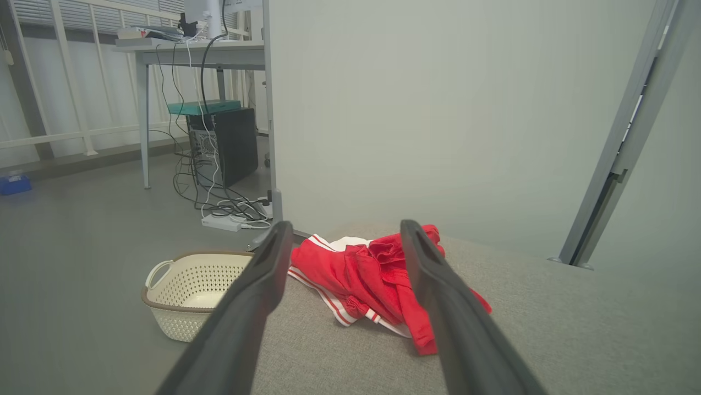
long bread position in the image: not in the image
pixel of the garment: (372, 280)
